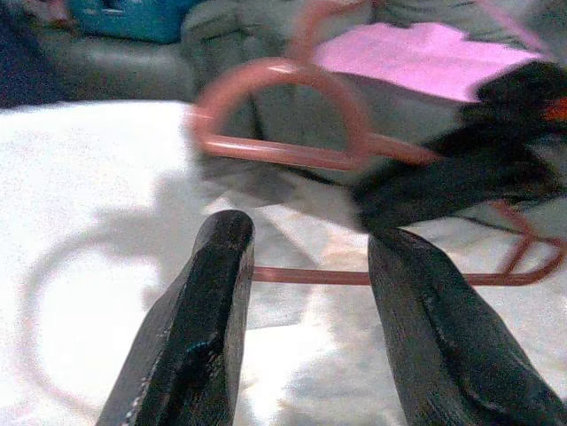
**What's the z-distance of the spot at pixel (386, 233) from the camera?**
93 mm from the camera.

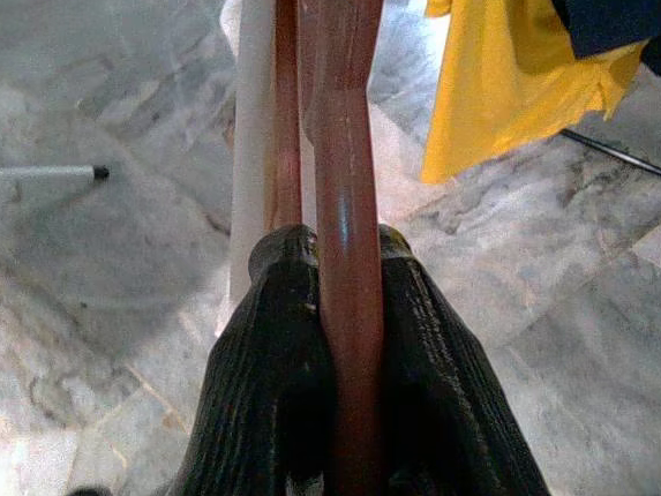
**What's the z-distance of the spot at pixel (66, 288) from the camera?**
821 mm from the camera.

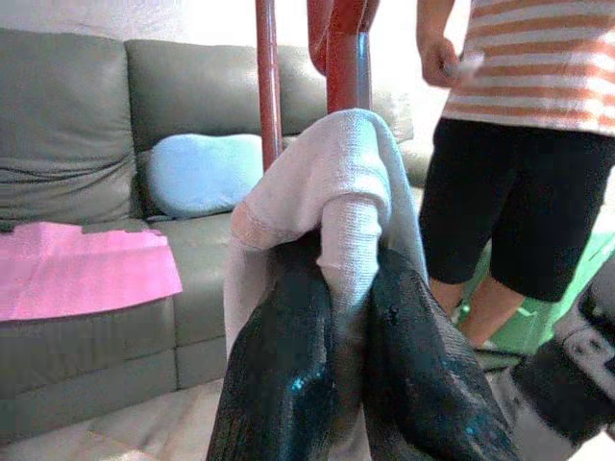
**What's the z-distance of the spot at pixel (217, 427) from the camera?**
56 mm from the camera.

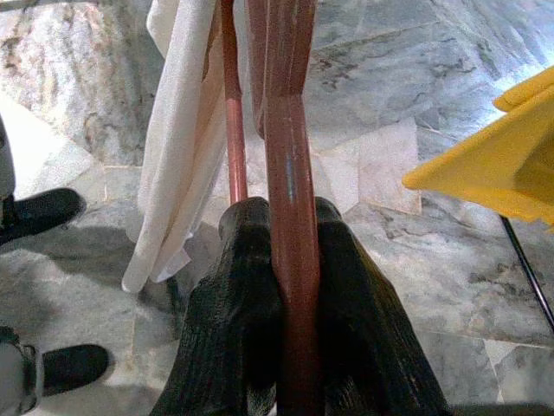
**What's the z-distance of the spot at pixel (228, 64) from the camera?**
144 mm from the camera.

